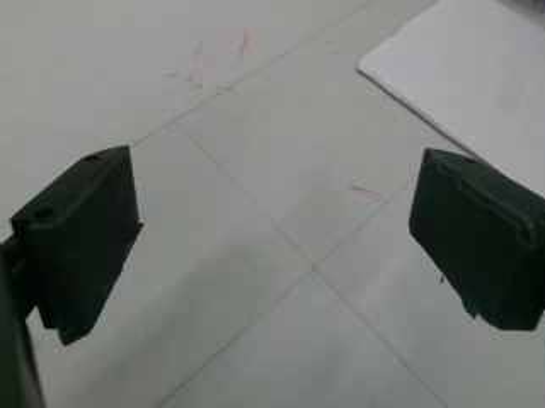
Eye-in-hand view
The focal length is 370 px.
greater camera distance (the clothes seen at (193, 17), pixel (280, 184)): not found
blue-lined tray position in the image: no blue-lined tray in this image
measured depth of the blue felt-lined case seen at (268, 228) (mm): not in this picture
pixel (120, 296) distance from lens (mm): 132
